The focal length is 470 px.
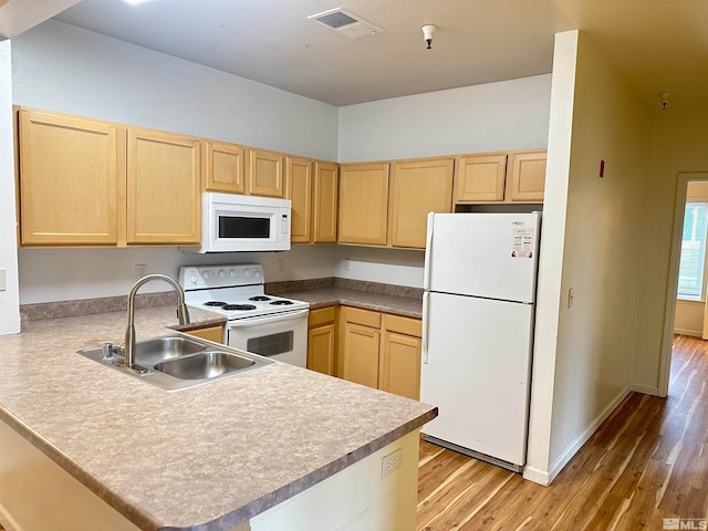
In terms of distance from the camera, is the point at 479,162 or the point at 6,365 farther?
the point at 479,162

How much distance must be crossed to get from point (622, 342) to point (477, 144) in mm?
2117

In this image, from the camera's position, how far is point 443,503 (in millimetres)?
2529

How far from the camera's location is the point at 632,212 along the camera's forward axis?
12.8 feet

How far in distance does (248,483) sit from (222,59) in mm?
2980

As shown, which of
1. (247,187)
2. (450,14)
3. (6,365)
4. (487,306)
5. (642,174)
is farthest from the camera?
(642,174)

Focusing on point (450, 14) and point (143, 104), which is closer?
point (450, 14)

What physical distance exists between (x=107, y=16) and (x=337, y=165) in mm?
2046

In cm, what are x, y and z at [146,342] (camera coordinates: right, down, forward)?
(-102, 38, 229)

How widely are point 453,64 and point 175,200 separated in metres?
2.08

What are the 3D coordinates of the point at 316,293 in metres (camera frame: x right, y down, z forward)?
(-0.33, 0.25, 4.18)

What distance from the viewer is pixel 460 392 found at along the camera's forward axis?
304cm

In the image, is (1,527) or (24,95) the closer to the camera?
(1,527)

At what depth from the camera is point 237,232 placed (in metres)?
3.34

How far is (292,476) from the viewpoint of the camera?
3.71ft

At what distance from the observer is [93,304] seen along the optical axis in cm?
297

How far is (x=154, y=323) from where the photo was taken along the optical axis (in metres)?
2.71

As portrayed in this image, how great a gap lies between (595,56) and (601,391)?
7.87 ft

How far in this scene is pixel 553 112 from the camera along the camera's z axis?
8.60 ft

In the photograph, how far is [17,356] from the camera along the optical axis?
199cm

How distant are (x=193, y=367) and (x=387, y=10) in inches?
79.6

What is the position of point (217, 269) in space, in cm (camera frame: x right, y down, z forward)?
(-104, 3, 356)

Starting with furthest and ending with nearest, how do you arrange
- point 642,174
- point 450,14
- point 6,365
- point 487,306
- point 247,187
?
point 642,174 > point 247,187 > point 487,306 > point 450,14 > point 6,365
